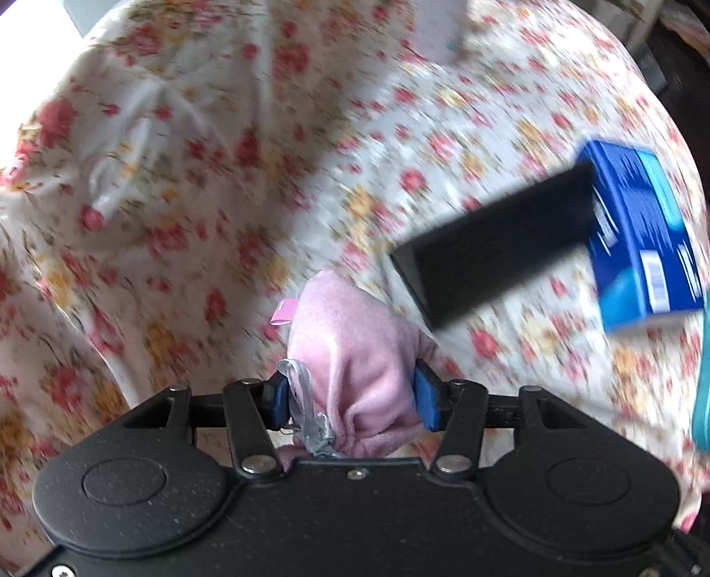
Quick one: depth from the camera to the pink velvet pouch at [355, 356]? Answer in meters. Depth: 0.125 m.
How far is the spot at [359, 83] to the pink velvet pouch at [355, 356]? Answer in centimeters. Around 30.2 cm, point to point.
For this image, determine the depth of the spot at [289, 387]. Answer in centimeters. The depth is 11.9 cm.
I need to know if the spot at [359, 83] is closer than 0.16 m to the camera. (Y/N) N
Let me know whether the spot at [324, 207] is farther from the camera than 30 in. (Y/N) N
